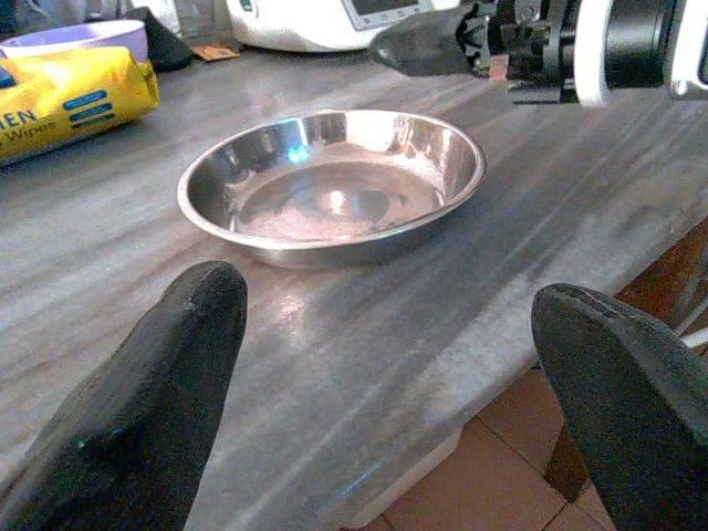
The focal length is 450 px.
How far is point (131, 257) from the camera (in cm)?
22.5
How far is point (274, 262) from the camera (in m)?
0.201
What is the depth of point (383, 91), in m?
0.389
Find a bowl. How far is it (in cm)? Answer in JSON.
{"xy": [328, 188], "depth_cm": 25.6}
